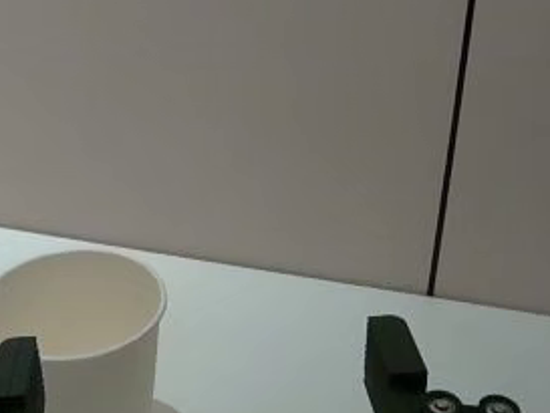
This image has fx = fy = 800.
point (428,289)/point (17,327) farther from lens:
point (428,289)
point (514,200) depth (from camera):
21.6 inches
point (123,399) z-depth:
15.1 inches
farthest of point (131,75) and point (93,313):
point (131,75)
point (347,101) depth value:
21.2 inches
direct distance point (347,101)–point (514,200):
5.0 inches
